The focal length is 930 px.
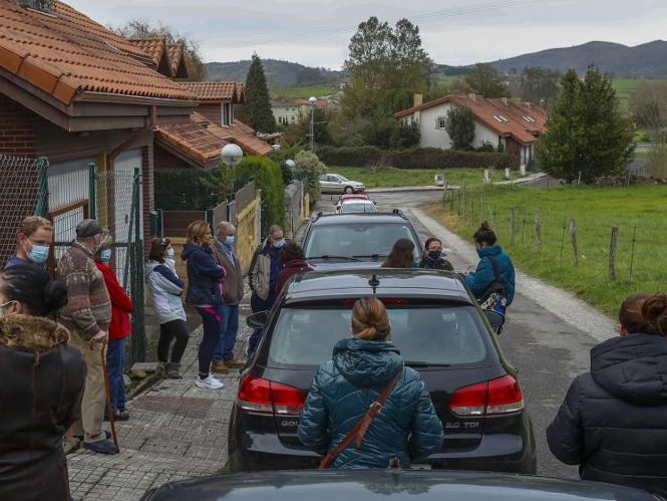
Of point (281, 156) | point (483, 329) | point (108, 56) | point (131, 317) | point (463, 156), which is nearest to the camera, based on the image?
point (483, 329)

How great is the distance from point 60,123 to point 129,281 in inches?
108

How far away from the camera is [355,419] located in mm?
4290

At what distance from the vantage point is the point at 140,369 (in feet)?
31.7

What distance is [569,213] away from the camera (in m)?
40.9

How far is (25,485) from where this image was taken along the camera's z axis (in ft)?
12.0

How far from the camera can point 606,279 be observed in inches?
732

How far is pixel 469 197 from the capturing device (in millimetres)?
46119

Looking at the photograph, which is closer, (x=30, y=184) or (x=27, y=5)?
(x=30, y=184)

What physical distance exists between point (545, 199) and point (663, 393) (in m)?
46.3

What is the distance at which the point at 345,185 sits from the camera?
51.5 m

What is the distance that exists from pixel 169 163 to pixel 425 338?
48.5 feet

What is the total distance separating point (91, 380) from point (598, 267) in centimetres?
1576

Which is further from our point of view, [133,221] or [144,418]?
[133,221]

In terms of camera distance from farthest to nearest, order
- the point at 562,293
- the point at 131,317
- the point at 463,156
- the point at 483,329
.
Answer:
1. the point at 463,156
2. the point at 562,293
3. the point at 131,317
4. the point at 483,329

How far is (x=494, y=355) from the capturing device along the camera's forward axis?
560 cm

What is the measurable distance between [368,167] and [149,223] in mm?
61874

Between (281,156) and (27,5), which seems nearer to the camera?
(27,5)

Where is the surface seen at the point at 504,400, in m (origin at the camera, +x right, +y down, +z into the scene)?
(0.95, 0.84, 5.41)

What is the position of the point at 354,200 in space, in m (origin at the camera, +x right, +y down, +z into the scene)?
(0.55, -1.38, 25.57)

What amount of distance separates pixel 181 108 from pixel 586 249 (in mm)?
15717

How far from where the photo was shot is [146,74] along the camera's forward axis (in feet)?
43.9

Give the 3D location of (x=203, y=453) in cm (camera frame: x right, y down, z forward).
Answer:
(-104, 162, 736)
